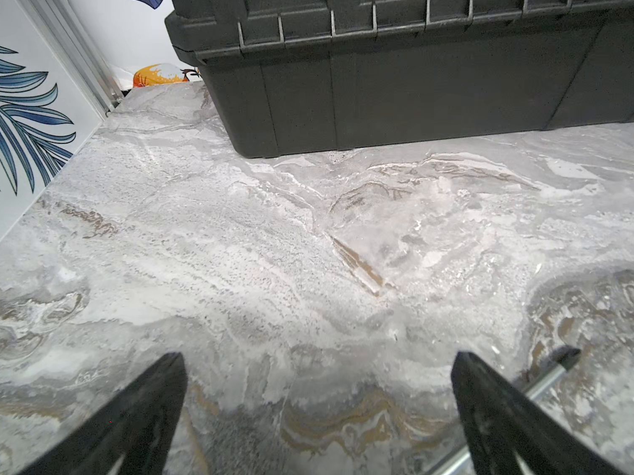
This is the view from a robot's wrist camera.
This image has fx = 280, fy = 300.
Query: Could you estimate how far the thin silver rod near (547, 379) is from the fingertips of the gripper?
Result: 11.6 cm
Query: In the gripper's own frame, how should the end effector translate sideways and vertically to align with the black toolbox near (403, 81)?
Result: 5.9 cm to the right; 7.4 cm up
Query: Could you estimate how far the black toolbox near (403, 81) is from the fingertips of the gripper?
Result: 18.1 cm
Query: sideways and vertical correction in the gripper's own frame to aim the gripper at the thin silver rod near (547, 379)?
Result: 10.7 cm to the right; 3.9 cm down
